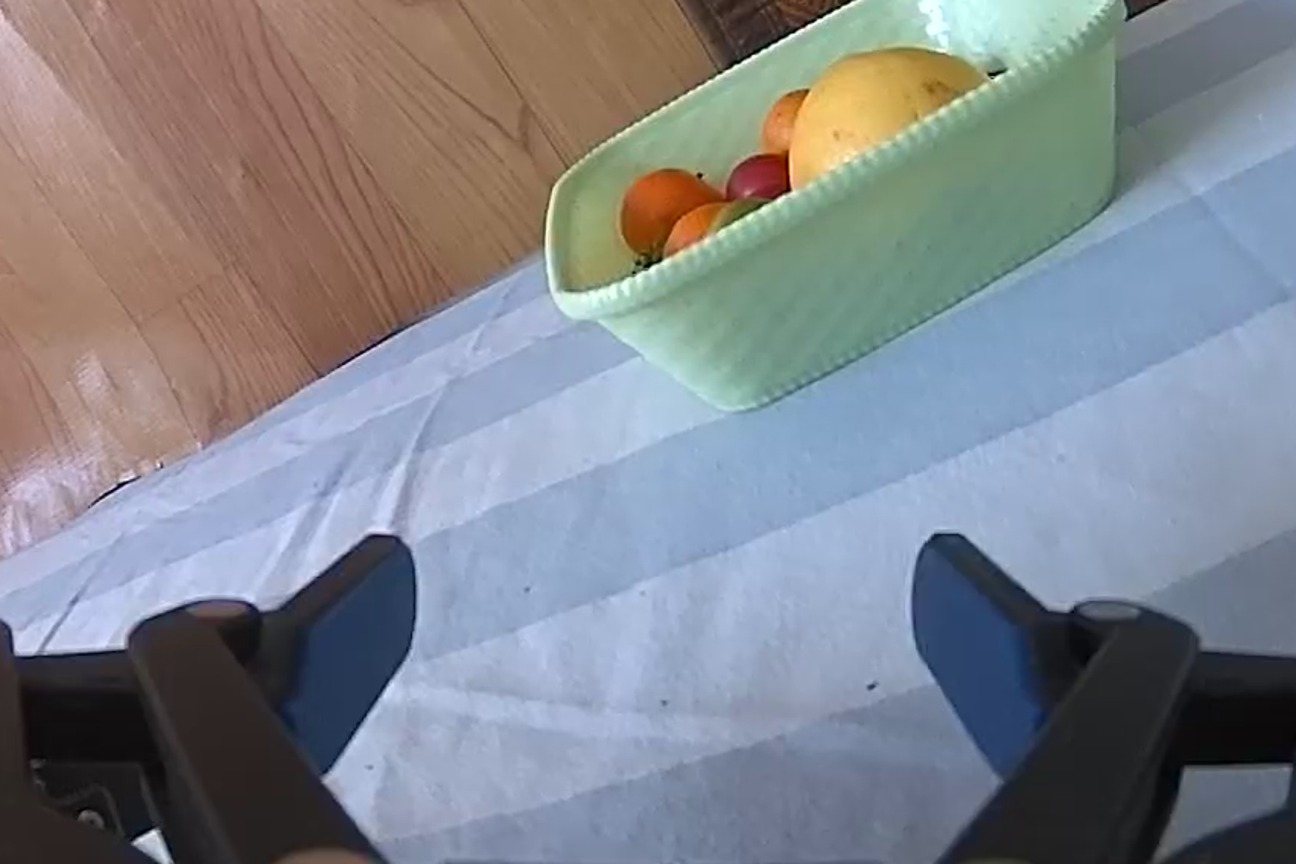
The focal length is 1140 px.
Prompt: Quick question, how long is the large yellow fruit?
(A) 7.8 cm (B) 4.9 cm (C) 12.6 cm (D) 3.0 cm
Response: (B) 4.9 cm

